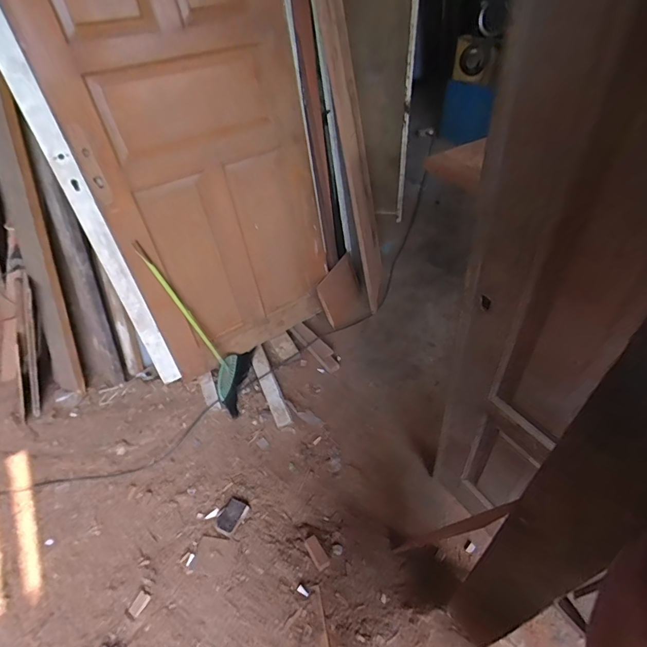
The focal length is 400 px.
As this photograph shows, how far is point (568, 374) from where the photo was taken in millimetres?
647

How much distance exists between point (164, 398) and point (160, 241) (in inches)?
27.40

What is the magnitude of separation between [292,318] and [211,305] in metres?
0.45

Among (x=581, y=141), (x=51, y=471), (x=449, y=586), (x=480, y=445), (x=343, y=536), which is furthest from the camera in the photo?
(x=51, y=471)

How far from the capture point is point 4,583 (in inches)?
50.07

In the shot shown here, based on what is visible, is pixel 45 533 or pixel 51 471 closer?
pixel 45 533

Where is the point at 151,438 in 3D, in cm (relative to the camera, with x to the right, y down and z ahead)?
(-70.0, 47.1, 161.8)

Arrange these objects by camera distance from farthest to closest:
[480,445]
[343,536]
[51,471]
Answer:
[51,471], [343,536], [480,445]

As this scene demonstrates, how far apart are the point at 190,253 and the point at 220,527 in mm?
1019

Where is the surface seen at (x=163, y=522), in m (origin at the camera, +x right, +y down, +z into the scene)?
(-0.555, 0.693, 1.378)

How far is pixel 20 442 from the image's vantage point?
1646 mm

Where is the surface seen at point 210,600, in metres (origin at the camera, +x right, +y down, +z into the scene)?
(-0.340, 0.831, 1.190)

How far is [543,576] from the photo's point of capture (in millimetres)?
594

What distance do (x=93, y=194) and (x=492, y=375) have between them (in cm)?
135.7

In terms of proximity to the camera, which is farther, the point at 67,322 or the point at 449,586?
the point at 67,322

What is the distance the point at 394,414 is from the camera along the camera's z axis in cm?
169.0

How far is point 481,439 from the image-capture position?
1.02 m

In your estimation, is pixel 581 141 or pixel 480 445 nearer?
pixel 581 141

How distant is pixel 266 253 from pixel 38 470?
1.26m

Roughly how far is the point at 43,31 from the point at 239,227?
0.83 meters

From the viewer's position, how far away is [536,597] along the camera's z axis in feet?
2.11

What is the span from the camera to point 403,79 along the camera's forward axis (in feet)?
6.86

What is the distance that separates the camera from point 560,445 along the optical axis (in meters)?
0.47
